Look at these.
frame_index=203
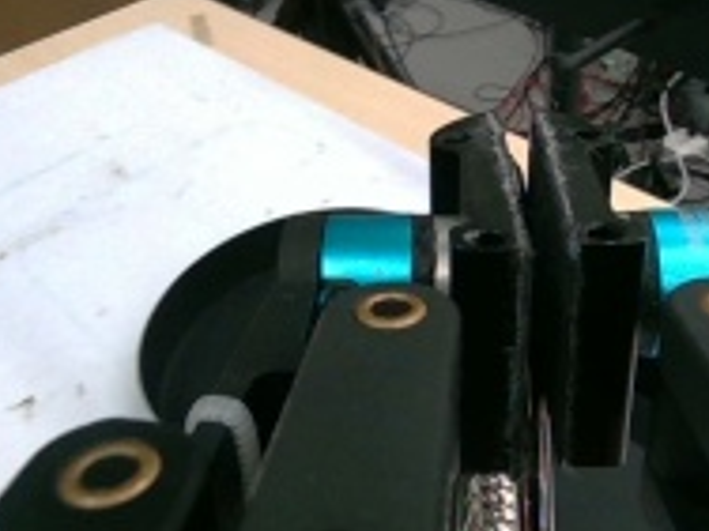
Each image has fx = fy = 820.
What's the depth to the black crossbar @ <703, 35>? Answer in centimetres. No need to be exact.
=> It's 20 centimeters away.
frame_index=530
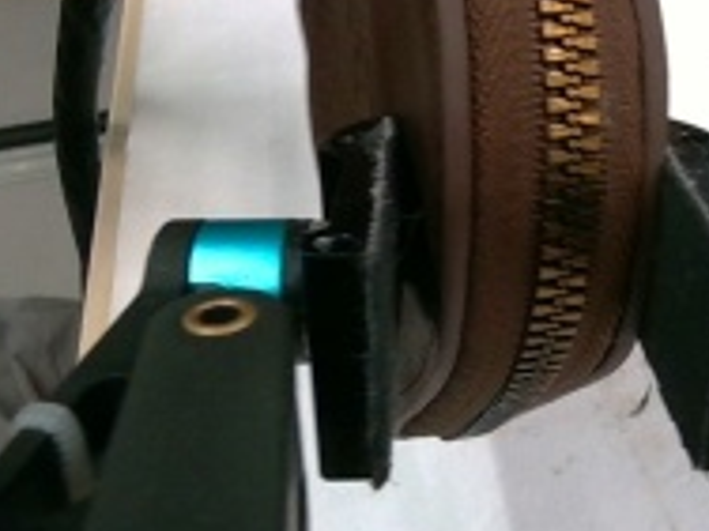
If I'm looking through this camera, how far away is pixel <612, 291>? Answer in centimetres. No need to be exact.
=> 10 centimeters.
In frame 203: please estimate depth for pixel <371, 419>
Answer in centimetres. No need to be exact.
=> 6 centimeters from the camera.
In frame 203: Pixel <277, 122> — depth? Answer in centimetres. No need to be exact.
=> 54 centimeters, roughly.
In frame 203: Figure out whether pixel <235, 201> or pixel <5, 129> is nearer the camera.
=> Pixel <235, 201> is nearer.
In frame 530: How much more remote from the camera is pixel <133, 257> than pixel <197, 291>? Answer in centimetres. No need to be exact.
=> 21 centimeters, approximately.
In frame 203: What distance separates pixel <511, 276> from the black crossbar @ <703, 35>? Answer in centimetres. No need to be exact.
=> approx 15 centimeters
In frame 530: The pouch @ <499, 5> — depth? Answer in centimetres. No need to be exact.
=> About 9 centimeters from the camera.
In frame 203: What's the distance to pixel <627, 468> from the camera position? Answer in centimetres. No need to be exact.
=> Looks like 31 centimeters.
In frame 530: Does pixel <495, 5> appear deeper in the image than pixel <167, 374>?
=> Yes
